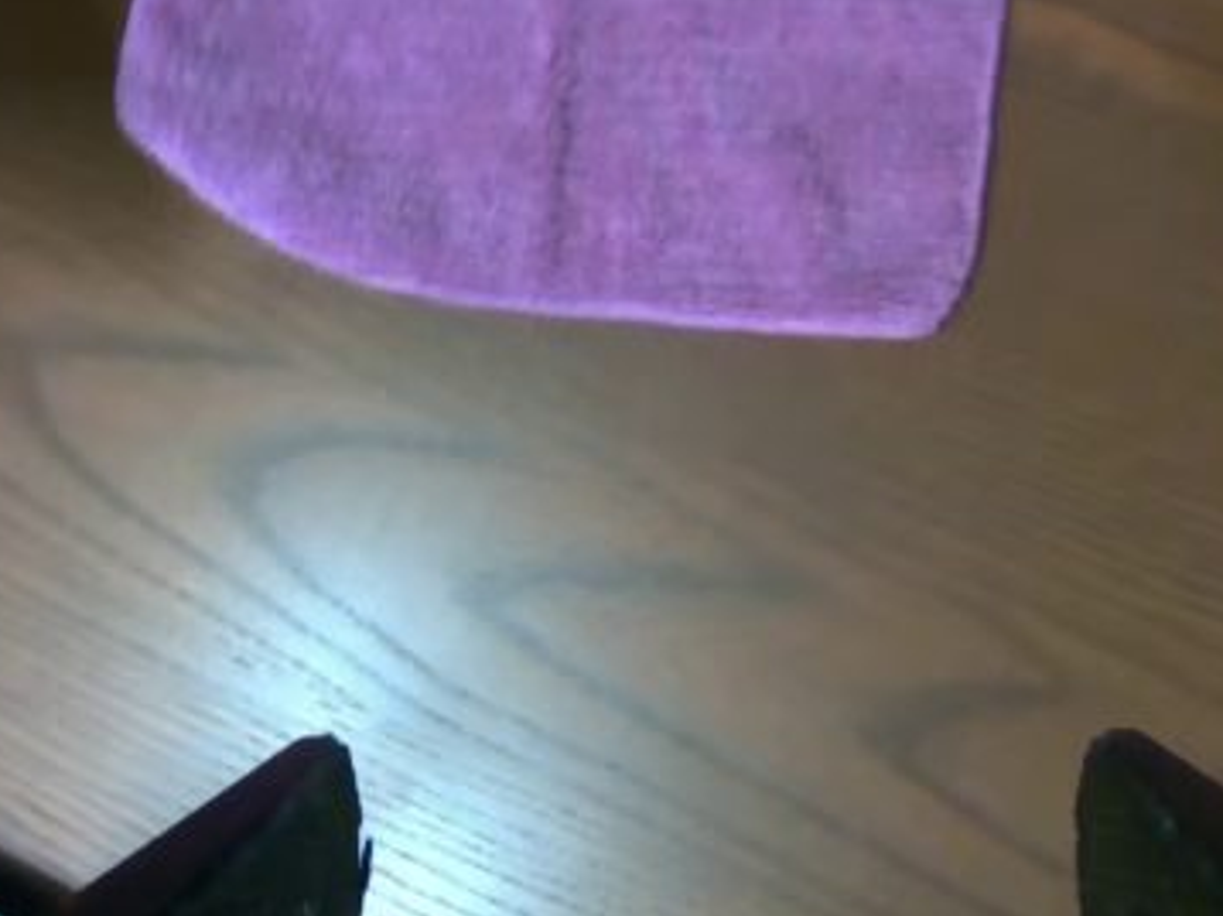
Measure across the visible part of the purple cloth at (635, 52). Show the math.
Actual span ≈ 29.7 cm
Edge pixels: (127, 24), (993, 72)
Span in the image = sqrt((993 - 127)^2 + (72 - 24)^2) = 867 px
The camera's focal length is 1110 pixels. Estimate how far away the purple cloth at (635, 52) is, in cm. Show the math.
Depth = focal length * actual span / span in the image = 1110 * 29.7 / 867 = 38.0 cm
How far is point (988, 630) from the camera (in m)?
0.347
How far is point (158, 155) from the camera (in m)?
0.384
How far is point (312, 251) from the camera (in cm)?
37.6
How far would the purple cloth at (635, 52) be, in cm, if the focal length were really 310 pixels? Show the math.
Depth = focal length * actual span / span in the image = 310 * 29.7 / 867 = 10.6 cm
